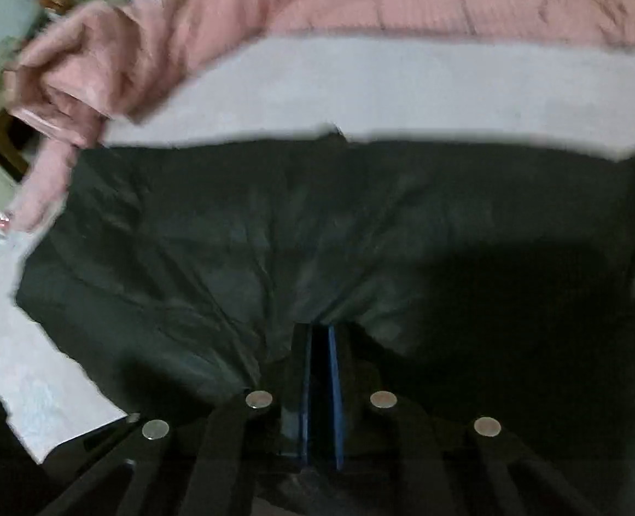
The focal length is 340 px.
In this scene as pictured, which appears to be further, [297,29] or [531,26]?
[297,29]

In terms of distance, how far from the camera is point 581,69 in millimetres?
244

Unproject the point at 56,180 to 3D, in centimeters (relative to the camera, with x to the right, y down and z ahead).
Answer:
(-46.0, -13.1, 44.8)

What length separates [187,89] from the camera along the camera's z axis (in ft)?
1.61

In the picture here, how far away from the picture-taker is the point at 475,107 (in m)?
0.27

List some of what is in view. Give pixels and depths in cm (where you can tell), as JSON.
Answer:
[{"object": "jacket", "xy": [221, 239]}, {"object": "pale pink bed sheet", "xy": [429, 91], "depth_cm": 29.8}]

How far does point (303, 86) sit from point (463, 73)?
19.1 centimetres

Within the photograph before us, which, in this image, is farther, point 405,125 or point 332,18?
point 332,18

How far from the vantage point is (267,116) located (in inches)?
14.11

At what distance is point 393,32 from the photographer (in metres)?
0.36

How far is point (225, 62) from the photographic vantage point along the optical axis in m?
0.50

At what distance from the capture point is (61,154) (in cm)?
47.4

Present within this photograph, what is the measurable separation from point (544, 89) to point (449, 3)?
0.571 feet

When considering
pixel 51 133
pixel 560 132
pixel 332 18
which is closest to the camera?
pixel 560 132

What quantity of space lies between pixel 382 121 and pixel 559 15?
297 mm

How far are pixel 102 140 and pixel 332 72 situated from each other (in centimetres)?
45.5

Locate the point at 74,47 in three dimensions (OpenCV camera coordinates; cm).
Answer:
(-41.0, -34.8, 36.8)

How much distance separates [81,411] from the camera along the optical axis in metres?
0.20
